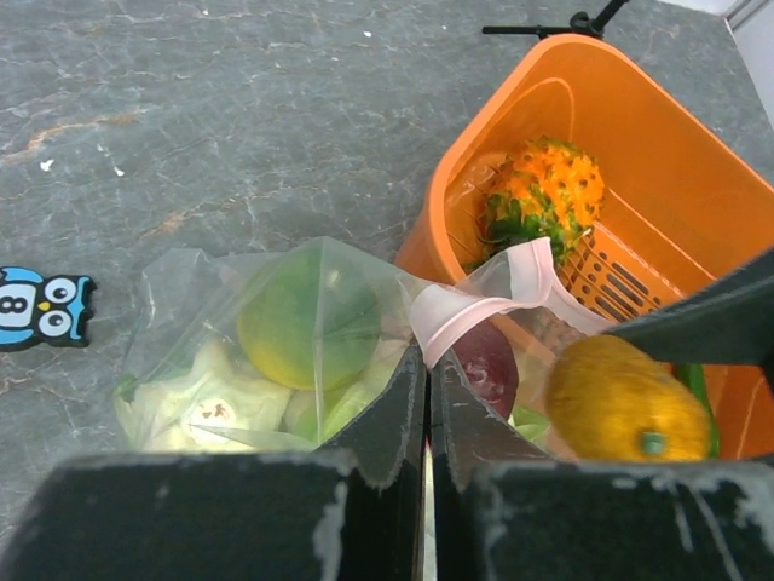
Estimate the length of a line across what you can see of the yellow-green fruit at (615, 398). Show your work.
Real size ~ 4.7 cm
Edges: (546, 398), (695, 398)
Size in the image = 695 - 546 = 149 px
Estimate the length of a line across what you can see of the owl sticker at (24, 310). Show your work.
Real size ~ 5.2 cm
Edges: (20, 349), (30, 271)
Size in the image = sqrt((30 - 20)**2 + (349 - 271)**2) = 79 px
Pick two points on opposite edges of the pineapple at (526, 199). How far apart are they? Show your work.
Real size ~ 9.5 cm
Edges: (487, 195), (600, 207)
Size in the image = sqrt((600 - 487)**2 + (207 - 195)**2) = 114 px
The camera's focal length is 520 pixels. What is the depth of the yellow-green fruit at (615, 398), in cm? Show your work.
Distance = focal length * real size / size in the image = 520 * 4.7 / 149 = 16.4 cm
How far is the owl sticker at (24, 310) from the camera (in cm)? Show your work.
Distance = focal length * real size / size in the image = 520 * 5.2 / 79 = 34.2 cm
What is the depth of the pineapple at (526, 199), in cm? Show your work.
Distance = focal length * real size / size in the image = 520 * 9.5 / 114 = 43.3 cm
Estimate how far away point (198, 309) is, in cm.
39.3
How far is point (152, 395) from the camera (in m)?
0.354
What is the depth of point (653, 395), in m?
0.162
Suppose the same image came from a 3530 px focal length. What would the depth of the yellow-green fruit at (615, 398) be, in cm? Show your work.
Distance = focal length * real size / size in the image = 3530 * 4.7 / 149 = 111.3 cm
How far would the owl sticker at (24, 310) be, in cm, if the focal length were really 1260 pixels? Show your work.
Distance = focal length * real size / size in the image = 1260 * 5.2 / 79 = 82.9 cm
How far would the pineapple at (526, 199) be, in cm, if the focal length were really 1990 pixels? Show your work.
Distance = focal length * real size / size in the image = 1990 * 9.5 / 114 = 165.8 cm
